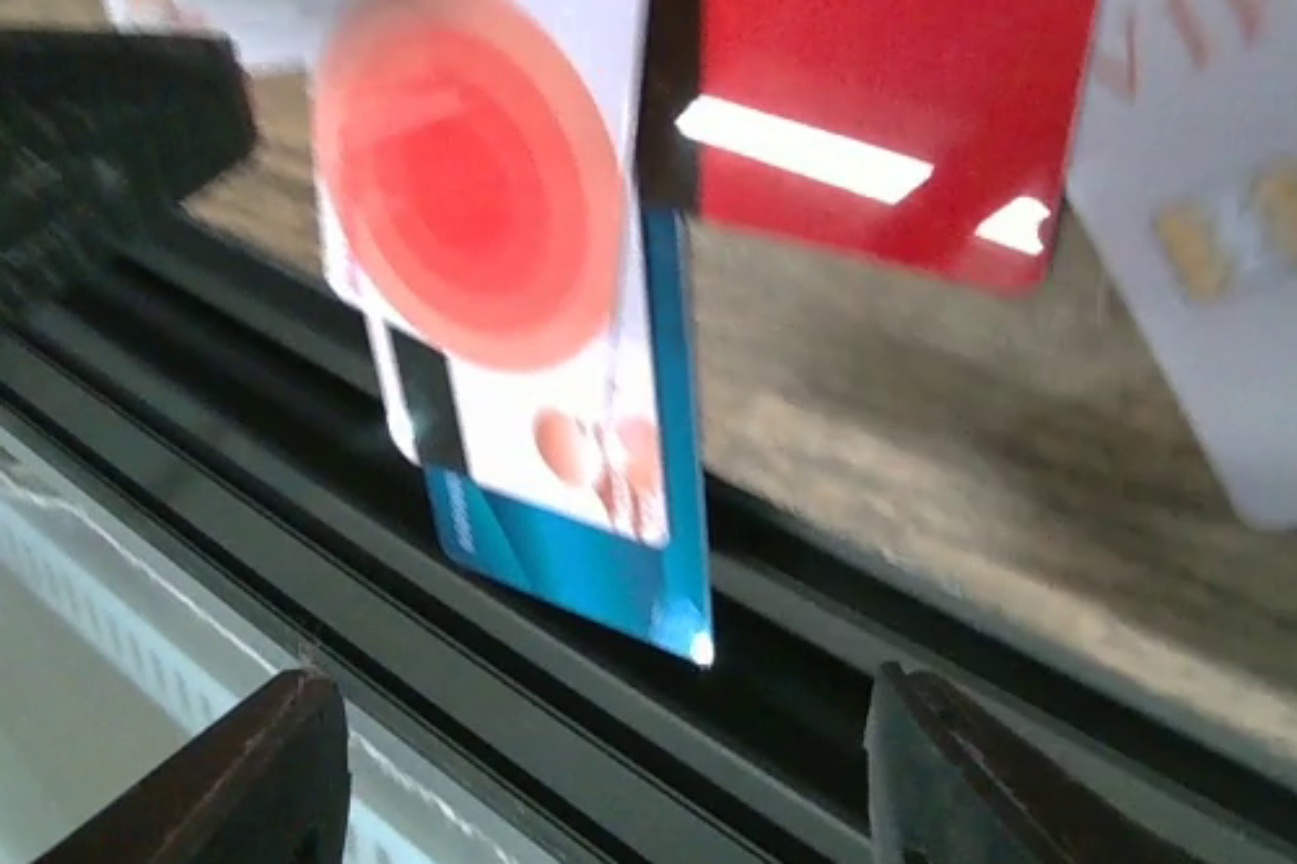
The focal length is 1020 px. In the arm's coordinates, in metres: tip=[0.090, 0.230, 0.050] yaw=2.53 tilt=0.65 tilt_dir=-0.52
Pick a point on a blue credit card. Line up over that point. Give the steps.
Blue credit card: at (652, 595)
Spot straight below the gripper: (811, 518)
Gap right in the image ≈ -0.021 m
Gap up in the image ≈ -0.024 m
Image right, in the arm's axes = (cos(yaw), sin(yaw)) = (cos(2.53), sin(2.53)) = (-0.819, 0.574)
Image up, in the arm's axes = (-sin(yaw), cos(yaw)) = (-0.574, -0.819)
Move = gap right * image right + gap up * image up = -0.021 * (-0.819, 0.574) + (-0.024) * (-0.574, -0.819) = (0.031, 0.008) m
Goal = tip + move = (0.090, 0.230) + (0.031, 0.008) = (0.121, 0.238) m
Distance to move = sqrt(0.031^2 + 0.008^2) = 0.032 m
Lined up to begin with (within 0.02 m)? 0.032 >= 0.02, so no
